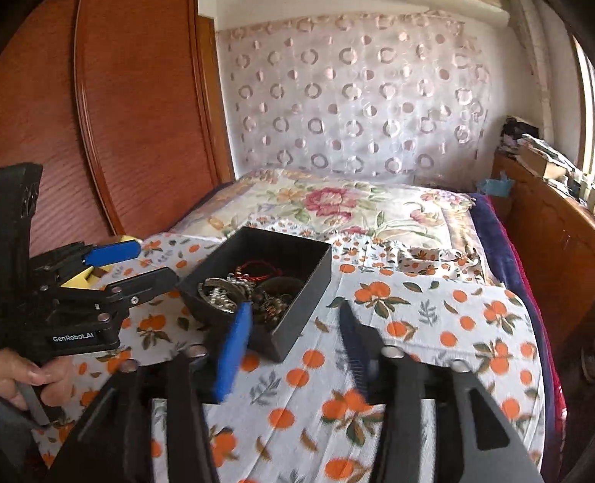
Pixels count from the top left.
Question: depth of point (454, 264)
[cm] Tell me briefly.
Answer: Point (454, 264) sits 58.2 cm from the camera.

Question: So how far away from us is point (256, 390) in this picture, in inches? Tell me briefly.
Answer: Along the camera's viewing axis, point (256, 390) is 7.1 in out.

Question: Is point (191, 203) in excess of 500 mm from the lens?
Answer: Yes

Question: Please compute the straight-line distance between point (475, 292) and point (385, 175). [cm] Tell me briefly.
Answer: Straight-line distance, point (475, 292) to point (385, 175): 188.0 cm.

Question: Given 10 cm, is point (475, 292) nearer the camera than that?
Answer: No

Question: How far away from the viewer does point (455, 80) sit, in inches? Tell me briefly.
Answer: Relative to the camera, point (455, 80) sits at a depth of 47.1 in.

